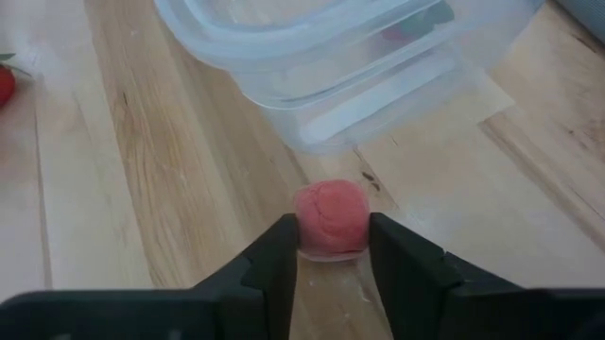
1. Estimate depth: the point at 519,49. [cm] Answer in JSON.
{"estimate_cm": 14.4}
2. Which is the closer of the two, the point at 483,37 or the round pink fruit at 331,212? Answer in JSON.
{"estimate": "round pink fruit at 331,212"}
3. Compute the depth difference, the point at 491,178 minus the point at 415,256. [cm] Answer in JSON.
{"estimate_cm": 5.1}
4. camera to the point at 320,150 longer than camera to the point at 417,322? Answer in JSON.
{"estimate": true}
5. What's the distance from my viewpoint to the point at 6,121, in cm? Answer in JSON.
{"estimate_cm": 18.3}
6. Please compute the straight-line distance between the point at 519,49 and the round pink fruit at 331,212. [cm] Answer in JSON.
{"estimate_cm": 12.2}
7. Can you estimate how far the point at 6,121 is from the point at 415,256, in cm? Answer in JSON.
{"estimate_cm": 23.8}
